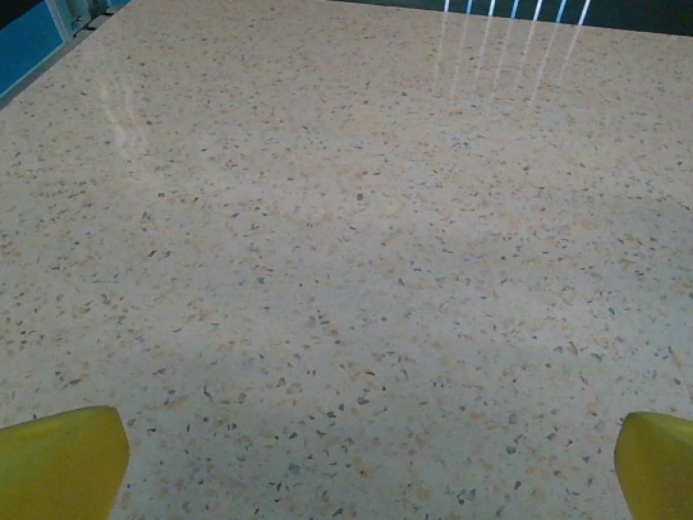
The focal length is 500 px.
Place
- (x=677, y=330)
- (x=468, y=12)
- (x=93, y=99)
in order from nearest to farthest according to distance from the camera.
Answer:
(x=677, y=330), (x=93, y=99), (x=468, y=12)

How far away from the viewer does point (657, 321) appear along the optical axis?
20.4 centimetres

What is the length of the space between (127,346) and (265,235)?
76 mm

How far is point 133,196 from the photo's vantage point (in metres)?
0.250

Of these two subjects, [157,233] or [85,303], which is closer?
[85,303]

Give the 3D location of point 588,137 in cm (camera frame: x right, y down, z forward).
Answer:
(14.5, -7.4, 29.2)

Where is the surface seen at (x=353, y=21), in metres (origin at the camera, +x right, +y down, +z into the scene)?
(0.006, -0.191, 0.393)

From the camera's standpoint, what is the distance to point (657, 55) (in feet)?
1.205

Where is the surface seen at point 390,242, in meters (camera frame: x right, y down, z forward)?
(0.021, -0.008, 0.232)

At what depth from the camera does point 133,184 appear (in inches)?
10.07

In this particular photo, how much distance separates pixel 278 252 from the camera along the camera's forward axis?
0.226 m

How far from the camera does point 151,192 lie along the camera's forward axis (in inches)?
9.93

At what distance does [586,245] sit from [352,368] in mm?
129

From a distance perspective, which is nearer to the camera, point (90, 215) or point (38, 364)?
point (38, 364)

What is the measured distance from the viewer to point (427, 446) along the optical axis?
0.168 m

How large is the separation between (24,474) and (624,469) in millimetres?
98

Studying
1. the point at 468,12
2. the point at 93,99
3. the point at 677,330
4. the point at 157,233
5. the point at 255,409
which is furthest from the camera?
the point at 468,12

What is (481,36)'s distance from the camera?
379 mm

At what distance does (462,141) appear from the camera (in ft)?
0.939

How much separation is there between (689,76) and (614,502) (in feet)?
1.074

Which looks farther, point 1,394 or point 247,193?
point 247,193

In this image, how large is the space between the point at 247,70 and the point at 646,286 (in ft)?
0.894

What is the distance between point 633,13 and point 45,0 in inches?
18.74
